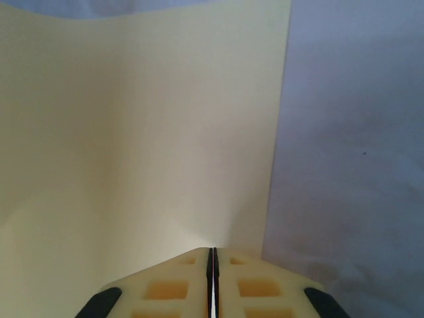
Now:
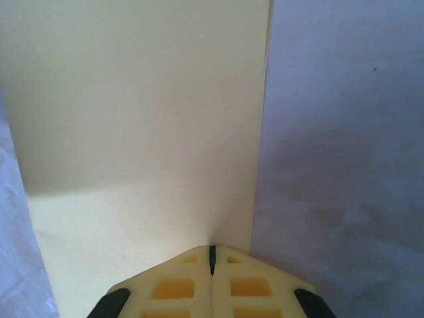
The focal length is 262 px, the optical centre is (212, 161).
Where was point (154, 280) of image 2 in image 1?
on the gripper
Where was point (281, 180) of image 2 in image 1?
[288, 235]
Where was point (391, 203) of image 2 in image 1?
[383, 266]
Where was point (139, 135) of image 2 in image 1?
[163, 182]
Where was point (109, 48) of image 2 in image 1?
[141, 107]
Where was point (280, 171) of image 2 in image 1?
[287, 227]
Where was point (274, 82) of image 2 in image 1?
[283, 153]
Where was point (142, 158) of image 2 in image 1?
[164, 202]
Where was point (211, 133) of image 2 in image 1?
[227, 188]
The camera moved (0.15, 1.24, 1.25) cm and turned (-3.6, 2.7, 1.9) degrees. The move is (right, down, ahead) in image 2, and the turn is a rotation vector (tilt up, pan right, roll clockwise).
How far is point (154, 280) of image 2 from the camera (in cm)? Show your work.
Same point in image 1: it moves with the camera, so can't triangulate
Estimated depth ≈ 6.9 cm
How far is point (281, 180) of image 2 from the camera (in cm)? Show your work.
Same point in image 1: (288, 235)
Lens distortion: small
Without the rotation = (288, 235) rotated by (3.6, -2.7, -1.9) degrees = (276, 214)
Shift in y = 214 - 180 = 34 px
Pixels from centre = 214 - 161 = 53 px
Depth = (focal length * move down - pixels from centre * move ahead) / shift = (262 * 1.24 - 53 * 1.25) / 34 = (324.88 - 66.25) / 34 = 258.63 / 34 = 7.6 cm
